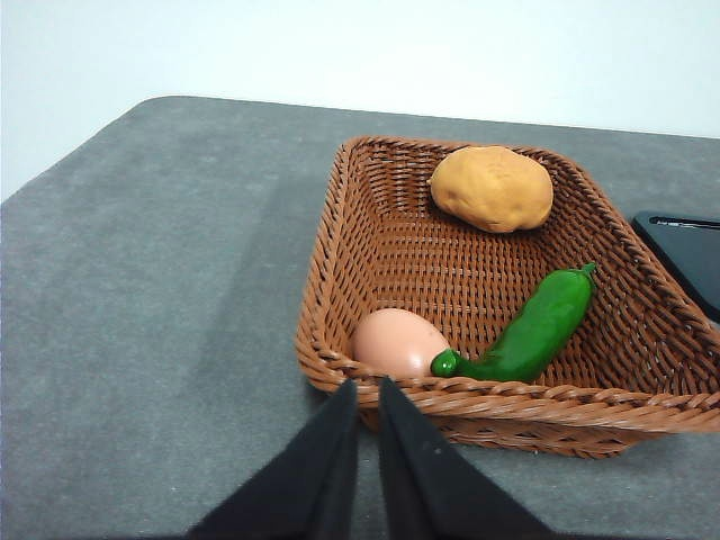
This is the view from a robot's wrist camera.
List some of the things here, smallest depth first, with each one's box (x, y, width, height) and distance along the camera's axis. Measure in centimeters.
- pink egg: [353, 308, 97, 70], 24.5 cm
- brown wicker basket: [296, 137, 424, 320], 26.2 cm

